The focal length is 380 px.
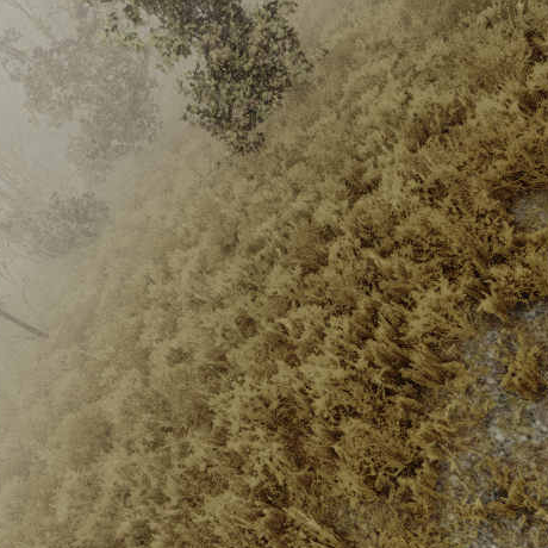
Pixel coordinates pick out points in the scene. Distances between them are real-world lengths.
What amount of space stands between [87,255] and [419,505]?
530 inches

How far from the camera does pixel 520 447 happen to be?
103 inches

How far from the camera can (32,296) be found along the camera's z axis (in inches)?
566

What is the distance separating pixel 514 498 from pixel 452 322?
150 cm

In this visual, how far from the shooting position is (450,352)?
10.9ft

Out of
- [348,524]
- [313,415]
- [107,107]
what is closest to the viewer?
[348,524]

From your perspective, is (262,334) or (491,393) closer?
(491,393)

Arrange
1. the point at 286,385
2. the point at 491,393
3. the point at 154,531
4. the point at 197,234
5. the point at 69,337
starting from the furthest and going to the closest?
the point at 69,337
the point at 197,234
the point at 154,531
the point at 286,385
the point at 491,393

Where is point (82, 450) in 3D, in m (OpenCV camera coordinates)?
(-2.98, 2.75, 5.64)

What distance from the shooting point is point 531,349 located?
8.42ft

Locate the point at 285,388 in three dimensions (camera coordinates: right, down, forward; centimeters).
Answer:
(10, 118, 386)

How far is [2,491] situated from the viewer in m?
6.15

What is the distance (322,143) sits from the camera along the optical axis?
5.81m

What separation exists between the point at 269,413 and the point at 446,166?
316 cm

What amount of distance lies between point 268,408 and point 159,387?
4.99 feet

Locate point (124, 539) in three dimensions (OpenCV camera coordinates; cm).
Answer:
(-181, 319, 437)

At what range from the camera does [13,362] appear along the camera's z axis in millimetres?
11352

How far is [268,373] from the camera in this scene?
4.35 meters

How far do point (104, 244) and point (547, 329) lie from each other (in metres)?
11.8

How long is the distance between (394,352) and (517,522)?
1.42 meters

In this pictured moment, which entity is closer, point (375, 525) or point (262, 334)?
point (375, 525)

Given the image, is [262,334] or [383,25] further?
[383,25]

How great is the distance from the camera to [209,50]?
6.57 metres
